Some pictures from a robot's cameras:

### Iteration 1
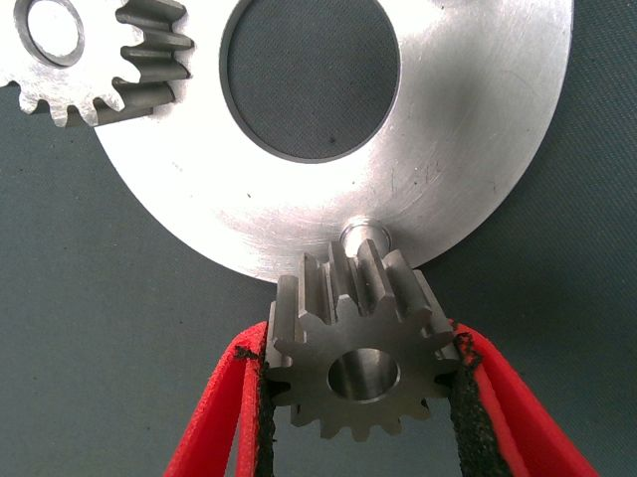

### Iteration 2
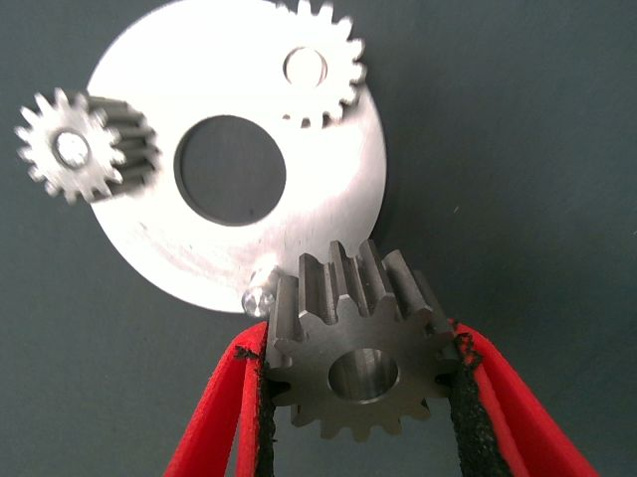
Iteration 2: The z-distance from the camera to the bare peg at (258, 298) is 6 in.
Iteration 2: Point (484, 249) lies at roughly 7 in from the camera.
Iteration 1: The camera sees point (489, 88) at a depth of 4 in.
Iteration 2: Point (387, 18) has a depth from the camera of 6 in.
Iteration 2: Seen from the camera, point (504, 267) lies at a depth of 7 in.
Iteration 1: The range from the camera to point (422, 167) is 5 in.
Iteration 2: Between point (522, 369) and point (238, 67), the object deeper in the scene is point (522, 369).
